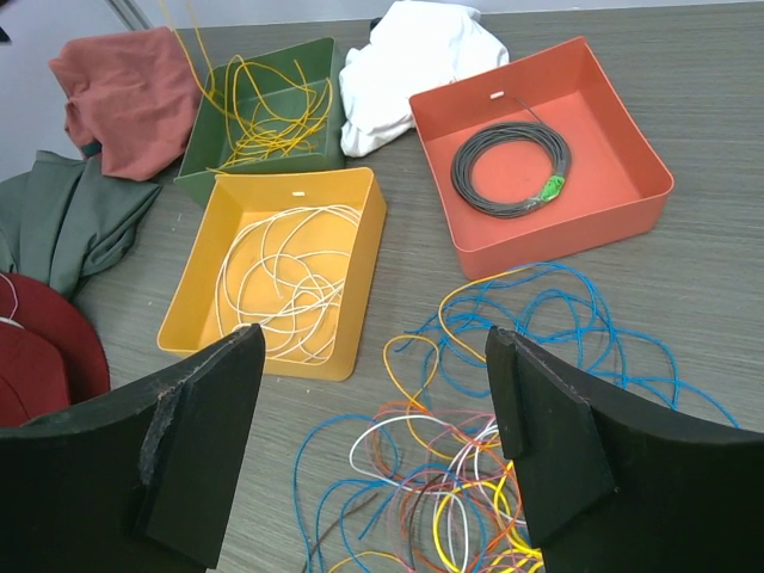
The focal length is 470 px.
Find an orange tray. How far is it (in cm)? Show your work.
Position in the image: (618, 184)
Edge pixels: (440, 192), (636, 126)
Size in pixels = sqrt((636 - 440)^2 + (192 - 126)^2) = 207 px
Real size ≈ 18.9 cm
Depth = focal length * real size / size in pixels = 470 * 18.9 / 207 = 42.9 cm
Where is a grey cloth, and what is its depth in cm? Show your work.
Position in the image: (69, 217)
Edge pixels: (40, 279), (92, 157)
Size in pixels = sqrt((92 - 40)^2 + (279 - 157)^2) = 133 px
Real size ≈ 16.7 cm
Depth = focal length * real size / size in pixels = 470 * 16.7 / 133 = 59.0 cm
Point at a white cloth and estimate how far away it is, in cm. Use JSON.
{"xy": [427, 44], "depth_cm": 51.1}
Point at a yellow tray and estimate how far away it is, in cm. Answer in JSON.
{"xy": [245, 199], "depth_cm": 53.2}
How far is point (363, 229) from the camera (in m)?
0.441
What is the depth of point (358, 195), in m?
0.488
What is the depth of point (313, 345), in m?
0.453
